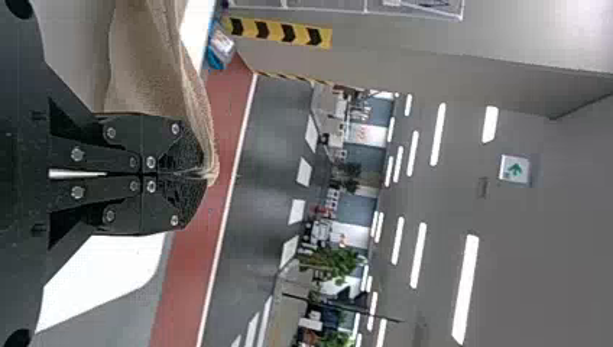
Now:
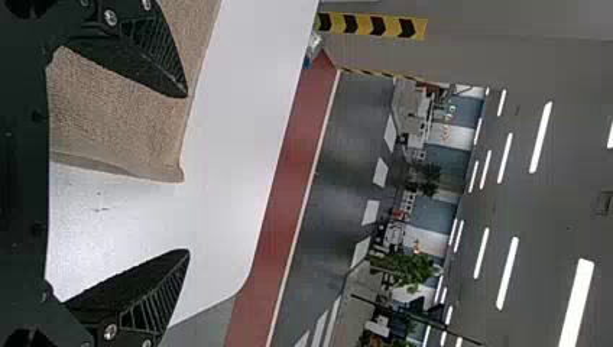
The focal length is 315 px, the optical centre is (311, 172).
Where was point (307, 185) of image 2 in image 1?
[228, 189]
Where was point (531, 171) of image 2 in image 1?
[432, 164]
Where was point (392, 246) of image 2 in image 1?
[320, 242]
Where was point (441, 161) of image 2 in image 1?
[361, 158]
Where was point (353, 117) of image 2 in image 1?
[273, 120]
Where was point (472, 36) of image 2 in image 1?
[370, 47]
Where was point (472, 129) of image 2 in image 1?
[385, 128]
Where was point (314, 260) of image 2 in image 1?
[241, 264]
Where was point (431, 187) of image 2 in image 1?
[353, 183]
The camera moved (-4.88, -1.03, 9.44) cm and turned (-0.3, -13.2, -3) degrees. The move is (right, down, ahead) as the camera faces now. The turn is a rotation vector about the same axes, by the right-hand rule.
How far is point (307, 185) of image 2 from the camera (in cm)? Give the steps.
Match in image 1: (228, 189)
Lens distortion: small
With the camera's turn undone = (228, 189) rotated by (0.3, 13.2, 3) degrees = (302, 184)
Parallax in x = 302 − 307 = -5 px, too small to triangulate
Depth by eye ≈ 315.1 cm
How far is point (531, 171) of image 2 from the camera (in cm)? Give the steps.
Match in image 1: (432, 164)
Lens distortion: small
With the camera's turn undone = (432, 164) rotated by (0.3, 13.2, 3) degrees = (526, 170)
Parallax in x = 526 − 531 = -5 px, too small to triangulate
Depth by eye ≈ 563.3 cm
